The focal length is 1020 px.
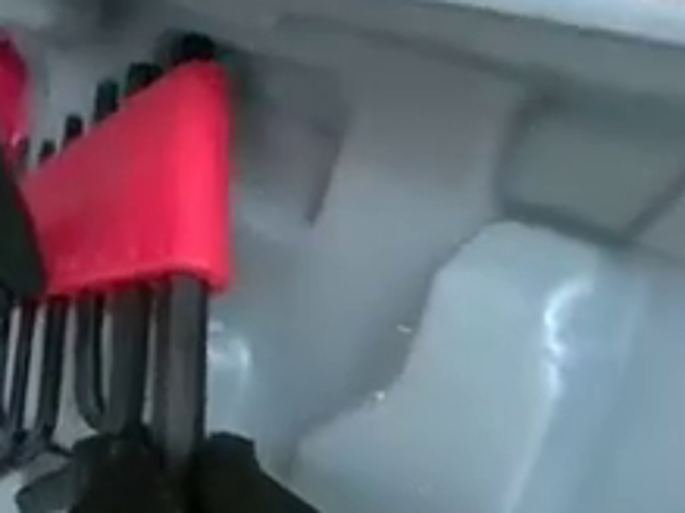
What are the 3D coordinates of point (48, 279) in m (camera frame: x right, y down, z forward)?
(-0.038, 0.003, 0.127)

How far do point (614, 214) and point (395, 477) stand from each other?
0.034 metres

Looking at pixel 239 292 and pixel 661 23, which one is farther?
pixel 239 292

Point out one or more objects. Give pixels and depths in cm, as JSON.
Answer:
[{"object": "longest key", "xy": [170, 392], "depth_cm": 10.9}]

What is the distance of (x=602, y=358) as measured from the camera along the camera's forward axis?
10.3 cm

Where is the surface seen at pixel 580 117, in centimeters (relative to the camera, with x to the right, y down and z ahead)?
(2.2, -1.3, 10.6)

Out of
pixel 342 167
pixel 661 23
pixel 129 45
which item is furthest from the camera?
pixel 129 45

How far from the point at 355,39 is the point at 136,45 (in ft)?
0.123

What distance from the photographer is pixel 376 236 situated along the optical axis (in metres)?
0.119

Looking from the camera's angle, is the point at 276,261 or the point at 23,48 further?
the point at 23,48

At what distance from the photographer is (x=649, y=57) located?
101mm

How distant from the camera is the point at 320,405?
12.1 centimetres

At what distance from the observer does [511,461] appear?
104mm

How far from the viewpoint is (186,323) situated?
0.369ft

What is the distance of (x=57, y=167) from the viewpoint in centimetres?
14.0

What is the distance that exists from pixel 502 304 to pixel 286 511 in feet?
0.106

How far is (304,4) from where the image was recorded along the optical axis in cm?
11.9

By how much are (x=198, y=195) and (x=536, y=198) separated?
3.6cm
